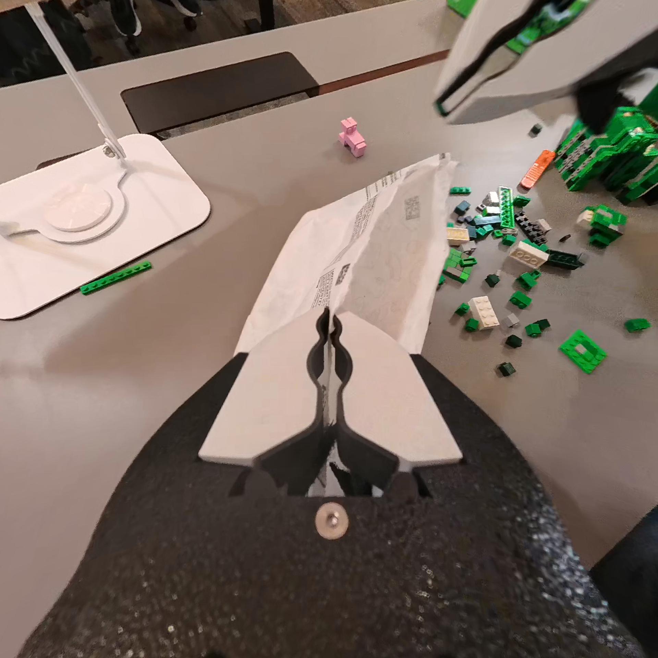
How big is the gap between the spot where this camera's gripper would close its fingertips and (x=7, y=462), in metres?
0.278

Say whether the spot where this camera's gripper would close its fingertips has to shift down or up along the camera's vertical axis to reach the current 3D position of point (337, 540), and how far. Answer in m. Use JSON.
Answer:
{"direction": "down", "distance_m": 0.046}

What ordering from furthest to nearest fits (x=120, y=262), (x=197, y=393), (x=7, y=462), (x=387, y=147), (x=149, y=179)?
(x=387, y=147), (x=149, y=179), (x=120, y=262), (x=7, y=462), (x=197, y=393)

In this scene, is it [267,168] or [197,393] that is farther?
[267,168]

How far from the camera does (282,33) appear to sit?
1.461 ft

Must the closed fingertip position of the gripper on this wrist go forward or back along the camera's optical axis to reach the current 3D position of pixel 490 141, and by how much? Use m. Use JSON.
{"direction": "forward", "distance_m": 0.237}

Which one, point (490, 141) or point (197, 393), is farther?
point (490, 141)

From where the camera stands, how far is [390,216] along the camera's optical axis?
138mm

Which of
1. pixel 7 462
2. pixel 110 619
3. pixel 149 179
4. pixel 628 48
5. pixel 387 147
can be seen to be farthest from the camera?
pixel 387 147

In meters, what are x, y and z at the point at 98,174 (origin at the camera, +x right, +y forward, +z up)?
(-0.258, 0.309, 0.173)

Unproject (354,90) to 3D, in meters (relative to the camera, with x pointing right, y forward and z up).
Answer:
(0.037, 0.403, 0.348)

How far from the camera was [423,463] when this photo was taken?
0.207 ft

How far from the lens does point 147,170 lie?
1.046ft

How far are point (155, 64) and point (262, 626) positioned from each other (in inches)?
23.74

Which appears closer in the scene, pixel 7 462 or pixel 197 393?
pixel 197 393

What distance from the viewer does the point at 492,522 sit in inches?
2.08

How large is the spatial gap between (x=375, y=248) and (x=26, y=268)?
0.339 metres

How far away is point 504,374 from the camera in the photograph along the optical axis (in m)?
0.257

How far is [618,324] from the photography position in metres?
0.287

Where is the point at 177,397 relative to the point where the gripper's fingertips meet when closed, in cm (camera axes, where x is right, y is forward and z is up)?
(-12.9, 9.1, -6.8)

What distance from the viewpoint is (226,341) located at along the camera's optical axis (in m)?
0.256

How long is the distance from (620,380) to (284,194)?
39.6 centimetres

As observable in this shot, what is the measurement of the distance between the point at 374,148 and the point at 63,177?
365 mm

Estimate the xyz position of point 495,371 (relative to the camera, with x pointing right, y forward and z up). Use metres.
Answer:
(0.157, 0.261, -0.040)

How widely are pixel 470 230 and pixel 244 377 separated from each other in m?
0.318

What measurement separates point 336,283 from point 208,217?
0.241 meters

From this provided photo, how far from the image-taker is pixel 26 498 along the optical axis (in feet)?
0.666
